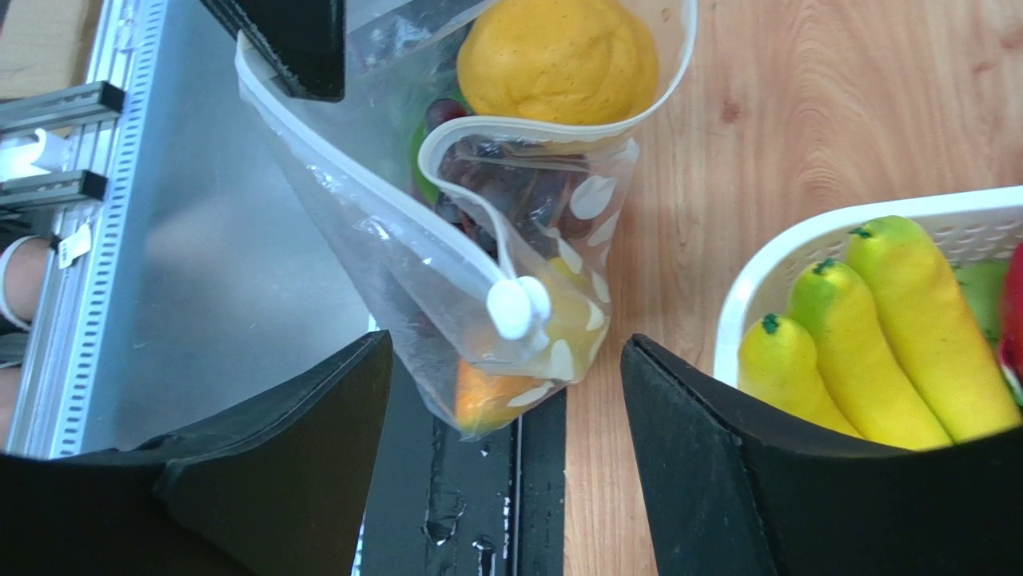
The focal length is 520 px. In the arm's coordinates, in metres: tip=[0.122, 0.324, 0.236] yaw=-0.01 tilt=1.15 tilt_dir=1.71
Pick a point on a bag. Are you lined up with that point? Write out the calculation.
Bag: at (474, 261)
Spot straight below the gripper: (502, 345)
Gap right in the picture: about 0.000 m
Gap up in the picture: about 0.019 m
Picture right, in the arm's axes = (cos(yaw), sin(yaw)) = (cos(-0.01), sin(-0.01)) = (1.000, -0.010)
Picture up, in the arm's axes = (-sin(yaw), cos(yaw)) = (0.010, 1.000)
Move = gap right * picture right + gap up * picture up = 0.000 * (1.000, -0.010) + 0.019 * (0.010, 1.000) = (0.000, 0.019) m
Goal = tip + move = (0.122, 0.324) + (0.000, 0.019) = (0.122, 0.343) m
Distance to move = sqrt(0.000^2 + 0.019^2) = 0.019 m
Lined up (within 0.02 m)? 0.019 < 0.02, so yes
